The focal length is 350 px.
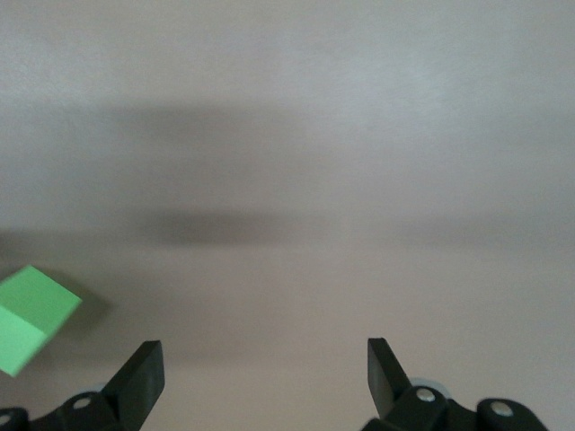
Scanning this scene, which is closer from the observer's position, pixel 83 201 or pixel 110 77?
pixel 110 77

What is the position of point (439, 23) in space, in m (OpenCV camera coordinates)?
(0.129, -0.167, 0.297)

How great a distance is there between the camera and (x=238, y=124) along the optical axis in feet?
1.050

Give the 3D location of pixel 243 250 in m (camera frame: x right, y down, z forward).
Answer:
(-0.048, 0.034, 0.359)

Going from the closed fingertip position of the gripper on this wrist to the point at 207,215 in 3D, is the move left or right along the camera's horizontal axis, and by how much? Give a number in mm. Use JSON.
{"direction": "left", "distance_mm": 71}

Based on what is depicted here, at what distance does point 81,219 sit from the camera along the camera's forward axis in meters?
0.346

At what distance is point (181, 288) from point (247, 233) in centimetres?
9.7

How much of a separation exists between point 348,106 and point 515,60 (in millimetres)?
153

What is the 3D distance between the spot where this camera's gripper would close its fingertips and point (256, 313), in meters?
0.226

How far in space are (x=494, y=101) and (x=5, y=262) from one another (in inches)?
20.02

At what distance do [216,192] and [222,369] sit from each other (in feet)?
0.703

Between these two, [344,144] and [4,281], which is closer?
[344,144]

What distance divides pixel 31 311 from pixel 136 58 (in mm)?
253

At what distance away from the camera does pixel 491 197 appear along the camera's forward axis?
34.6 cm

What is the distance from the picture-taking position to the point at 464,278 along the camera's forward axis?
14.74 inches

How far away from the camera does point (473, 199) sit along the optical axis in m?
0.347

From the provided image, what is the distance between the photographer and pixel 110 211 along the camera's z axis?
344 millimetres

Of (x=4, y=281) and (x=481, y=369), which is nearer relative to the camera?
(x=4, y=281)

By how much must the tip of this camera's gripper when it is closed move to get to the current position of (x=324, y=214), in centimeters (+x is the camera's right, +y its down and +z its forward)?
(4.6, -6.3, 18.5)

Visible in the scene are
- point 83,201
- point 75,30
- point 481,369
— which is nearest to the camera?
point 75,30

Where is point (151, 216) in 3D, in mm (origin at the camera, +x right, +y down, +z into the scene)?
(-138, 0, 347)

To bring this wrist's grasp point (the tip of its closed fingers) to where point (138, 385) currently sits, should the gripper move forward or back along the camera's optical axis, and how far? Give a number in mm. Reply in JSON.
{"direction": "back", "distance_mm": 39}

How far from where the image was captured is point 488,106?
31.9cm

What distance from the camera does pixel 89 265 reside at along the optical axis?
0.362 meters

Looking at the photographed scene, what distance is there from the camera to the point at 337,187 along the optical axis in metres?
0.340

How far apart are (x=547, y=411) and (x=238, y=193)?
0.471 metres

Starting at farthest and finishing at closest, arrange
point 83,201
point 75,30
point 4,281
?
point 4,281 → point 83,201 → point 75,30
